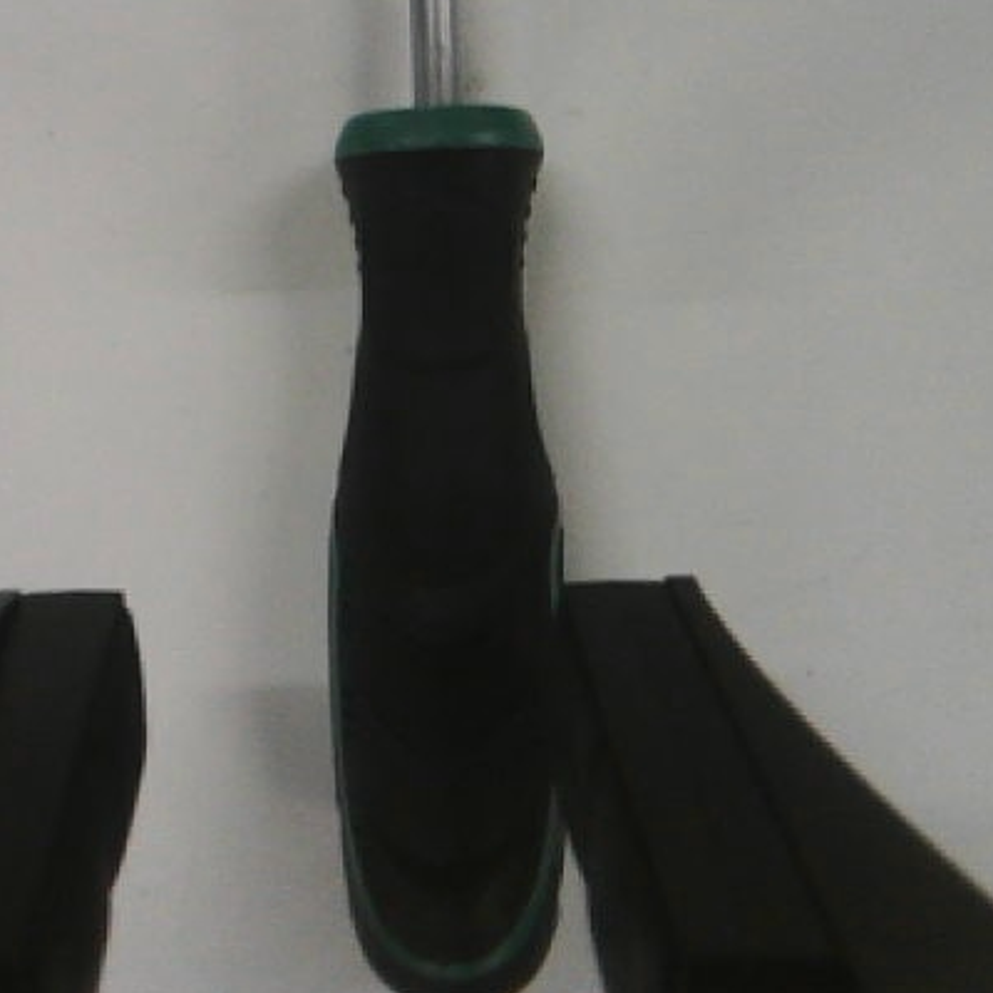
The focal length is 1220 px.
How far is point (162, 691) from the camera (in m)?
0.184
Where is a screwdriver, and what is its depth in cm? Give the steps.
Position in the image: (445, 515)
Opposite edges: (351, 409), (535, 407)
Size in the image = √((535 − 351)² + (409 − 407)²) = 184 px
Physical size ≈ 2.4 cm
Depth = focal length × physical size ÷ size in the image = 1220 × 2.4 ÷ 184 = 15.9 cm
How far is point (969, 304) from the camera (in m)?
0.173
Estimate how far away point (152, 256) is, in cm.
18.1
